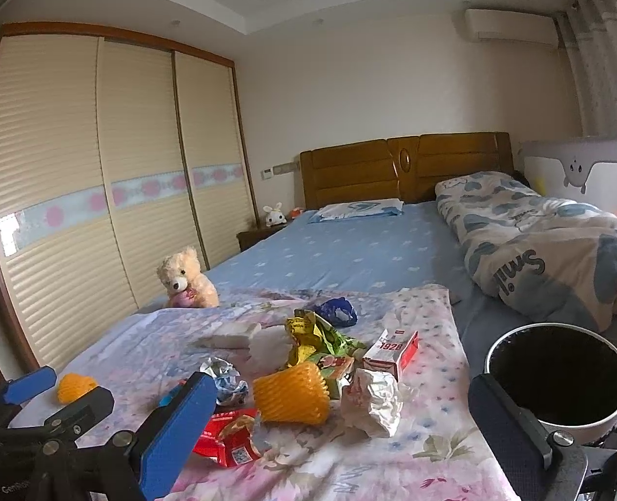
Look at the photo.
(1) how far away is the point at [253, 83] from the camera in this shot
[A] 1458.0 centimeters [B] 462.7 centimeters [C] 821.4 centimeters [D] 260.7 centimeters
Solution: D
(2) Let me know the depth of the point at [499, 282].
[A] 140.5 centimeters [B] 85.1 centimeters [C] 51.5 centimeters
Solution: C
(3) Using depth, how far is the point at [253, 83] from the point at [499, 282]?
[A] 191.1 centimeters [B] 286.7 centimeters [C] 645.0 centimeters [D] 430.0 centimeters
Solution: B
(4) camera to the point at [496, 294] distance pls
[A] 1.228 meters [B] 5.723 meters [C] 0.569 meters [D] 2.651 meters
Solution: C
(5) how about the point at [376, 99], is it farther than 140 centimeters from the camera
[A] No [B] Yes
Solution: B
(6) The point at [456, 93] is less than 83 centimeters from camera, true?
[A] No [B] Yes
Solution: A
